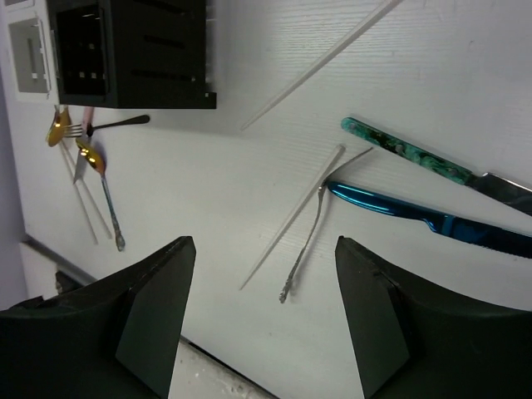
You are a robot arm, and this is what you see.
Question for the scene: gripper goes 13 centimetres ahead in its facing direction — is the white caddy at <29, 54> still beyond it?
Yes
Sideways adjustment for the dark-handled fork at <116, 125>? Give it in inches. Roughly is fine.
9 inches to the left
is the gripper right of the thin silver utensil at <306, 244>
No
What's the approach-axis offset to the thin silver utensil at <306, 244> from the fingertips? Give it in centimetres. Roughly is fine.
11 centimetres
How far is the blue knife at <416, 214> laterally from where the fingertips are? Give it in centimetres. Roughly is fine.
13 centimetres to the right
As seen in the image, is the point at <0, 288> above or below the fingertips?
Below
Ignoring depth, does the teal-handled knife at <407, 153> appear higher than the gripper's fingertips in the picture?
Yes
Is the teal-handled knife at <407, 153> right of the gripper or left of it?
Right
